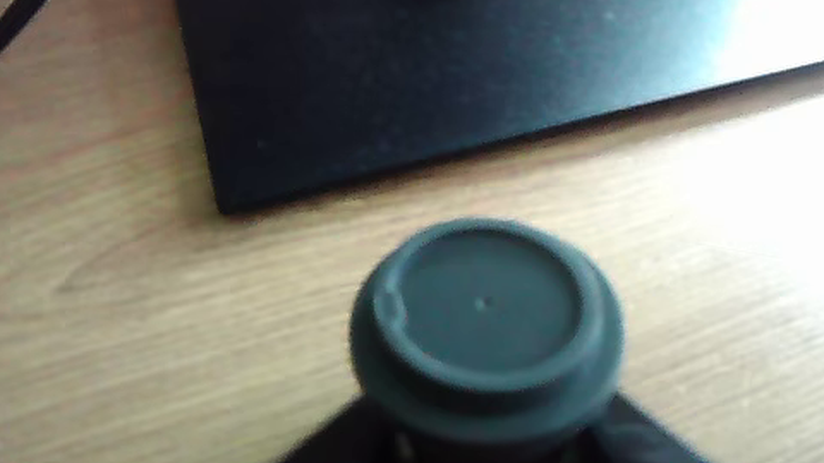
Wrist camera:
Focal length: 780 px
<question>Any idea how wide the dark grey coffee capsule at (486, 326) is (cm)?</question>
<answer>Roughly 3.2cm.</answer>
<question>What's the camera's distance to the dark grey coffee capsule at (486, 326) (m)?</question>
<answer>The dark grey coffee capsule at (486, 326) sits about 0.095m away.</answer>
